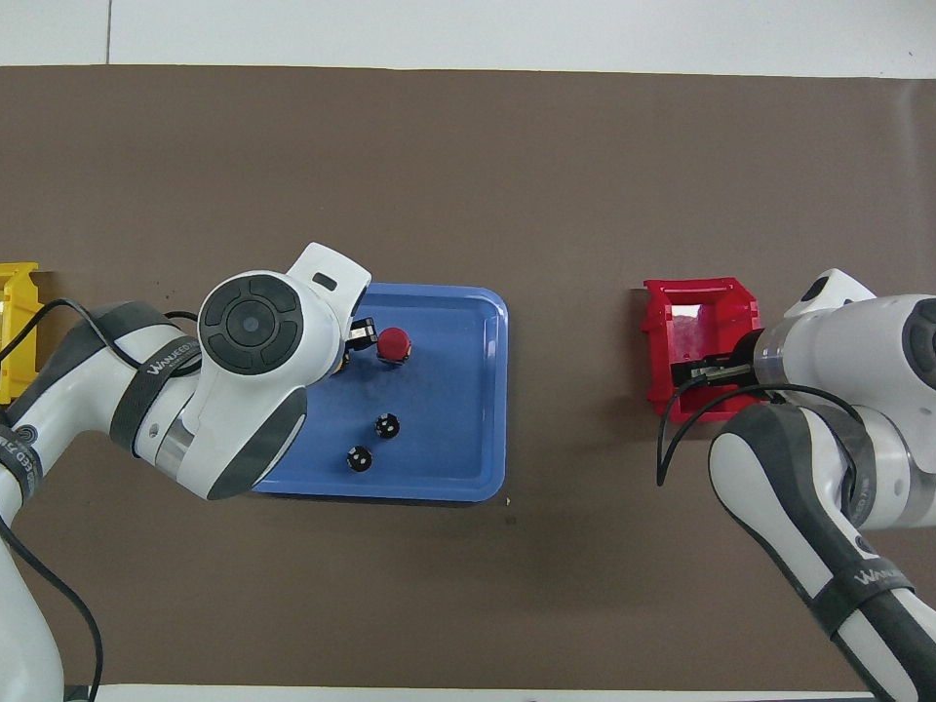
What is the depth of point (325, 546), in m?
0.834
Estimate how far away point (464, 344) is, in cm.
85.7
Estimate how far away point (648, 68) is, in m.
0.899
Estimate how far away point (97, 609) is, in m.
0.815
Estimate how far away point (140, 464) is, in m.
0.843
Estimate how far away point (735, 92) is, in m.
0.892
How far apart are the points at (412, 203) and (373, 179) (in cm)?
6.1
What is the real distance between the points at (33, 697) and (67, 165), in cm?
72.1
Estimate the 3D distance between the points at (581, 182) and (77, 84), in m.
0.683
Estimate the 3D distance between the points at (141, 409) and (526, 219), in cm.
58.4
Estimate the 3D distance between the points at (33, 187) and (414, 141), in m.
0.507
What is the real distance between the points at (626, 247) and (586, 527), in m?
0.367
